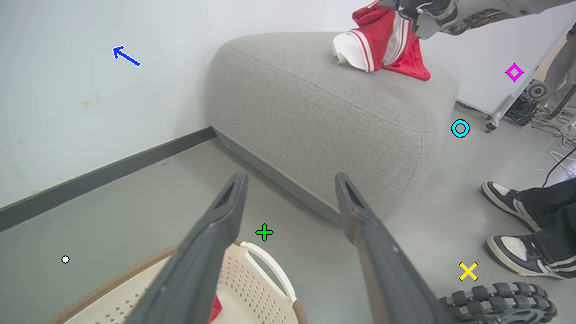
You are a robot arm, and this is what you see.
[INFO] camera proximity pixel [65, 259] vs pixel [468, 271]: pixel [65, 259]
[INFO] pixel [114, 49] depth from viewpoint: 38.6 cm
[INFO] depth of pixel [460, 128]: 126.1 cm
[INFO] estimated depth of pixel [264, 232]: 50.7 cm
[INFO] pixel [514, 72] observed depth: 120.4 cm
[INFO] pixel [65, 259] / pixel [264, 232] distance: 37.4 cm
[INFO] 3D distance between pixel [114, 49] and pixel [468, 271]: 94.2 cm
